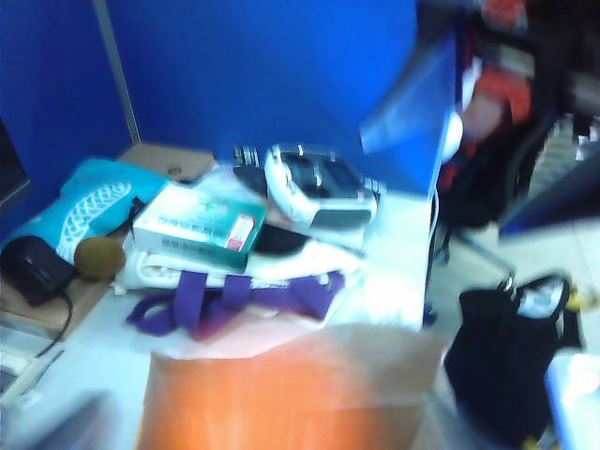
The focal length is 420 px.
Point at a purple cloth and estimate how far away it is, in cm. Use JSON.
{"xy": [201, 309], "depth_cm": 52.9}
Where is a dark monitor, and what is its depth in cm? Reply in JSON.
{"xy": [15, 185], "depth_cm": 47.1}
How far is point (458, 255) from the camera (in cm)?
167.9
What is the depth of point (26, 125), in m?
0.603
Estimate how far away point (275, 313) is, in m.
0.562
